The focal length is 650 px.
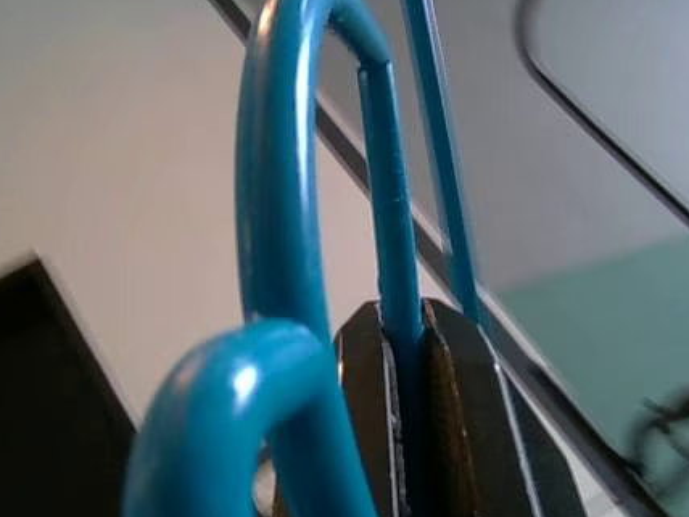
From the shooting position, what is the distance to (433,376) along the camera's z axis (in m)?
0.082

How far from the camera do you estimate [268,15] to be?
2.55 inches

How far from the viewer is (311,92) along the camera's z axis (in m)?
0.061

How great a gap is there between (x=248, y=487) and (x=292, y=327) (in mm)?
14

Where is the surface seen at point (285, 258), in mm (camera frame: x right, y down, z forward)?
(-5, 0, 56)

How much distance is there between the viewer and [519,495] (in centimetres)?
6.5

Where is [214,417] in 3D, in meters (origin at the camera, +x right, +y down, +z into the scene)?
(-0.009, 0.011, 0.045)

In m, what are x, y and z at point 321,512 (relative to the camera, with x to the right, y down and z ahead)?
(-0.002, 0.021, 0.055)

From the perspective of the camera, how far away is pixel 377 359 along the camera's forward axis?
81mm

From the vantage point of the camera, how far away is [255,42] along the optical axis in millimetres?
64

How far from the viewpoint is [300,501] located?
0.055 m

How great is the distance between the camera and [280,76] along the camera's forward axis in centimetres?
6.0

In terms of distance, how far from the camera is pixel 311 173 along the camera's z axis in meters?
0.060
